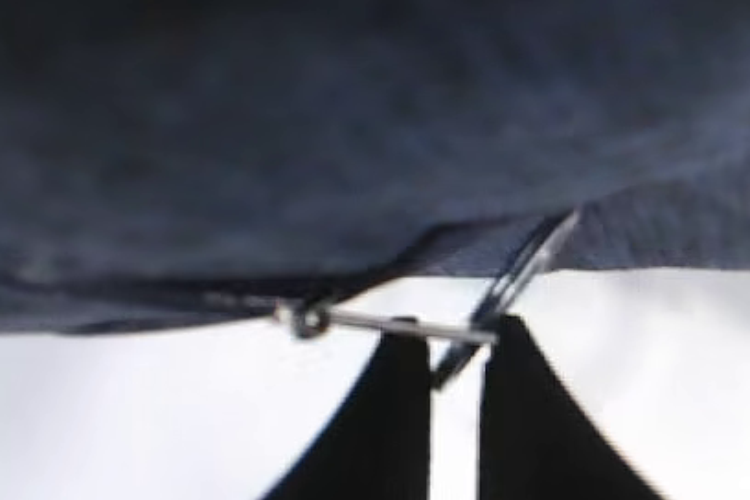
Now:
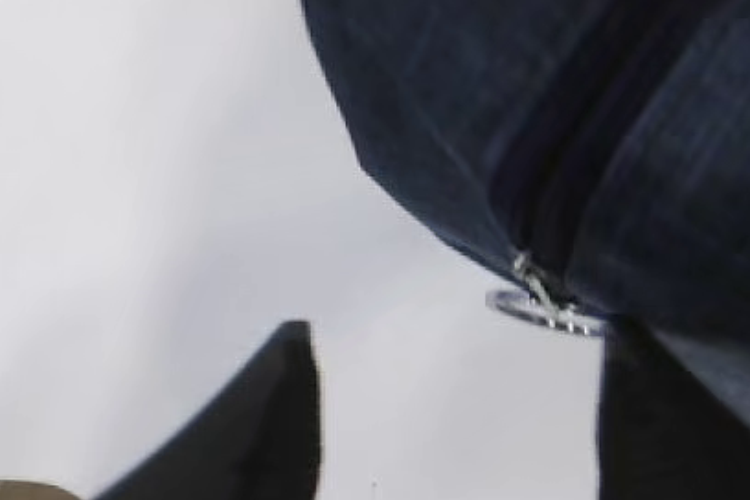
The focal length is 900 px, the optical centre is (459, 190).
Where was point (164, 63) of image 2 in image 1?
out of view
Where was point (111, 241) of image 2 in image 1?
out of view
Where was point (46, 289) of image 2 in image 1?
out of view
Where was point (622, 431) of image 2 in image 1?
on the gripper
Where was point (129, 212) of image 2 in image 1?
out of view
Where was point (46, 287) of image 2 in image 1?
out of view
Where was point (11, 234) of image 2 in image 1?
out of view
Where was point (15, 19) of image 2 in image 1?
out of view
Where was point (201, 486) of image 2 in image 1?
on the gripper
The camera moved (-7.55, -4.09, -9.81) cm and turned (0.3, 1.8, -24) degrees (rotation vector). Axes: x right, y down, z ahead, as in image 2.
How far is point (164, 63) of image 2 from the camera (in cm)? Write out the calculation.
Same point in image 1: out of view, so can't triangulate
Estimated depth ≈ 38.0 cm
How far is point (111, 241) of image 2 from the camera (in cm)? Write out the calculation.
Same point in image 1: out of view, so can't triangulate
Estimated depth ≈ 36.2 cm
